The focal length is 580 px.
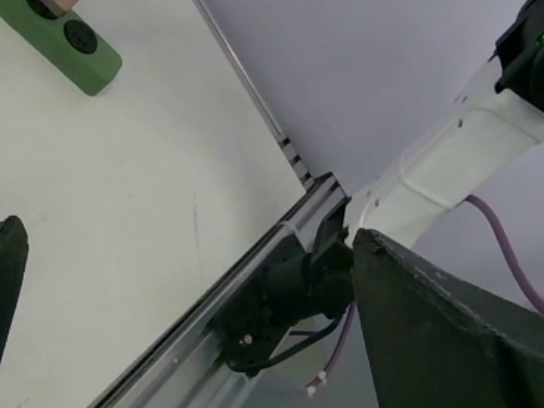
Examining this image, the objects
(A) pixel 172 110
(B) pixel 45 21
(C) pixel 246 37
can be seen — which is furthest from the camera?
(C) pixel 246 37

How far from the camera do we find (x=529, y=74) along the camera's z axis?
15.08 inches

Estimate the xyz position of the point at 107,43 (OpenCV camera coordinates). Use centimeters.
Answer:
(-16.0, -15.6, 54.3)

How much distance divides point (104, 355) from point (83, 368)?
0.073ft

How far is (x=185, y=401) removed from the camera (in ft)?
1.637

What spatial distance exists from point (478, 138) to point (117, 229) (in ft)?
0.996

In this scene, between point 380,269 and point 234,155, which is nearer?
point 380,269

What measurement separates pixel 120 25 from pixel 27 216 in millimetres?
277

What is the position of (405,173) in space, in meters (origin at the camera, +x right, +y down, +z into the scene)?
(0.106, -0.025, 0.476)

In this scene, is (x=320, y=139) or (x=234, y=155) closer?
(x=234, y=155)

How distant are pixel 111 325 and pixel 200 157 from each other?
238 millimetres

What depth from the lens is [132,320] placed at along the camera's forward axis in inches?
19.06

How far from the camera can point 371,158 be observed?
83.8cm

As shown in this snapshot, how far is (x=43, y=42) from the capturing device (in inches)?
19.65

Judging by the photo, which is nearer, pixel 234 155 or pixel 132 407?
pixel 132 407

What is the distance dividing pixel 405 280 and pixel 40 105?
450mm

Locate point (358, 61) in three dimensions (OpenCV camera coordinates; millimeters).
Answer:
(116, -193, 789)

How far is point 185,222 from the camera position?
58.4 cm

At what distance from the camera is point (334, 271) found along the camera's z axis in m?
0.536

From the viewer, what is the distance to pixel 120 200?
0.523 m

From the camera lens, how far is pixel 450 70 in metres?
0.749

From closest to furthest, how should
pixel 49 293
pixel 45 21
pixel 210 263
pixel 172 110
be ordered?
pixel 49 293
pixel 45 21
pixel 210 263
pixel 172 110

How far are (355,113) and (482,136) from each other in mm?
398
